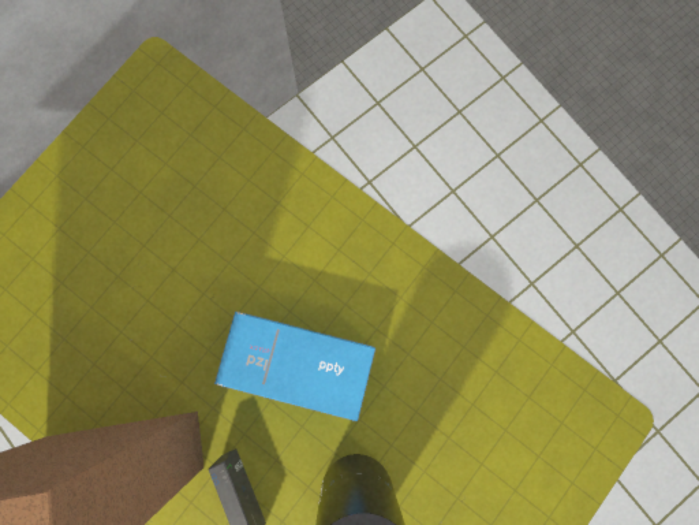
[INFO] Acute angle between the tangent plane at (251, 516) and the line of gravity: 1°
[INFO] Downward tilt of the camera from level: 82°
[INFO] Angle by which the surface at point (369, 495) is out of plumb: 0°
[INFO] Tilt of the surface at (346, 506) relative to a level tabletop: 90°
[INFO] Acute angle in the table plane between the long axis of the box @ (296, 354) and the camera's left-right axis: 14°
